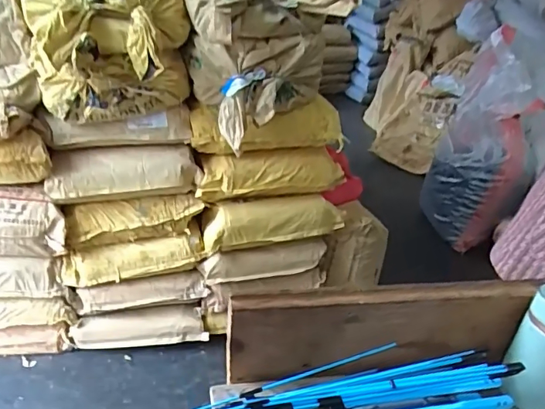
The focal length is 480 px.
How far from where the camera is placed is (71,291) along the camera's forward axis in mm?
1335

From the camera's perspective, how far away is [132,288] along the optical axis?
138.2cm

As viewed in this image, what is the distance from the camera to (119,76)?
1.108 meters

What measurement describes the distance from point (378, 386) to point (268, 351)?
0.340 feet

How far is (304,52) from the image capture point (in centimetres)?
126.9

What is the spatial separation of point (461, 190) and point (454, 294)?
1.852 meters

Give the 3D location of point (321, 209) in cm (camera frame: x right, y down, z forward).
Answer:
(14.6, 2.0, 145.3)

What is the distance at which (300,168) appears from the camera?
1397 mm

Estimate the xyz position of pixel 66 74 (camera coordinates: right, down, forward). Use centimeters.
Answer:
(-46.8, -29.2, 108.8)

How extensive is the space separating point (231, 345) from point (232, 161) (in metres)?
0.935

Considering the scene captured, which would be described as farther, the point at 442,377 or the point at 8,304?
the point at 8,304

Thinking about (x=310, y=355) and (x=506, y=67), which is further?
(x=506, y=67)

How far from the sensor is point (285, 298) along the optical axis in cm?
42.2

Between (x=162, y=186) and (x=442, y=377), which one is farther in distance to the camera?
(x=162, y=186)

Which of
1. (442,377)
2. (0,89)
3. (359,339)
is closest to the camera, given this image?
(442,377)

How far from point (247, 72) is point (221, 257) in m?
0.530

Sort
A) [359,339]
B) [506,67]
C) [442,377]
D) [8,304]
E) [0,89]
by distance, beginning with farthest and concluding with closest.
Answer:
[506,67], [8,304], [0,89], [359,339], [442,377]

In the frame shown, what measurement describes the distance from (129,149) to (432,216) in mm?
1513

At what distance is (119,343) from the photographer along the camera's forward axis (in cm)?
141.6

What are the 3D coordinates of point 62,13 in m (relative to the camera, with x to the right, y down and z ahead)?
(-0.442, -0.397, 1.017)

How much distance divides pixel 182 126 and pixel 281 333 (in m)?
0.954

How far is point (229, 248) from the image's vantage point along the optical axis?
141.1 cm

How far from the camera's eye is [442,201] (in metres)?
2.220
